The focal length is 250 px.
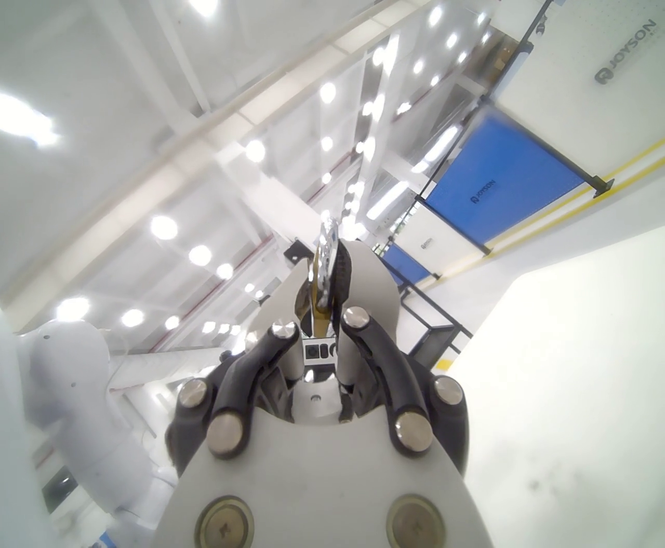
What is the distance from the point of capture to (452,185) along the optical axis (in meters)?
2.77

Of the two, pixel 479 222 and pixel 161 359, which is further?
pixel 161 359

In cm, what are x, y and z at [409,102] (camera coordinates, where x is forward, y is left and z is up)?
(509.2, -174.0, 341.2)

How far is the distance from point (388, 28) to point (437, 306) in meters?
4.15

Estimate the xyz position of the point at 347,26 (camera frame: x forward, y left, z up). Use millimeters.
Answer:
(3367, -311, 3396)

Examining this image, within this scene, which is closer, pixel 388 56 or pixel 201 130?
pixel 201 130

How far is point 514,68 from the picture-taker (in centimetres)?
162.0

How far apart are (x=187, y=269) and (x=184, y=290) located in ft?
1.88

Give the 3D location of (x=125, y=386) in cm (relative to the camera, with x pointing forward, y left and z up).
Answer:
(444.8, 371.0, -225.3)

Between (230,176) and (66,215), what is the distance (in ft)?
6.24

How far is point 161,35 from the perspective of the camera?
2263mm

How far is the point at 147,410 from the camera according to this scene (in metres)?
5.04

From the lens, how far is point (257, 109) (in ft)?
9.98

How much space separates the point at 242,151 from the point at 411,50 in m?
3.38

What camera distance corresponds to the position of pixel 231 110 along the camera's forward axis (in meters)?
3.02

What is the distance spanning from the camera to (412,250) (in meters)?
3.95

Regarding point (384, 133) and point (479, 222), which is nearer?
point (479, 222)

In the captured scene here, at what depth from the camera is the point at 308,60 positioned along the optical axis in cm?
322.4

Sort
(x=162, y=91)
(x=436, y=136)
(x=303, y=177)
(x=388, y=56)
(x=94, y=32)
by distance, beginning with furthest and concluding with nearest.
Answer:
1. (x=436, y=136)
2. (x=303, y=177)
3. (x=388, y=56)
4. (x=162, y=91)
5. (x=94, y=32)

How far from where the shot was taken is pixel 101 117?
2364 millimetres

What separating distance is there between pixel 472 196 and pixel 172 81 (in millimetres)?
3521

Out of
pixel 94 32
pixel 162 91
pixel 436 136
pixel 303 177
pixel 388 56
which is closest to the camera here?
pixel 94 32

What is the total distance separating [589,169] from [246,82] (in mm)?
3757
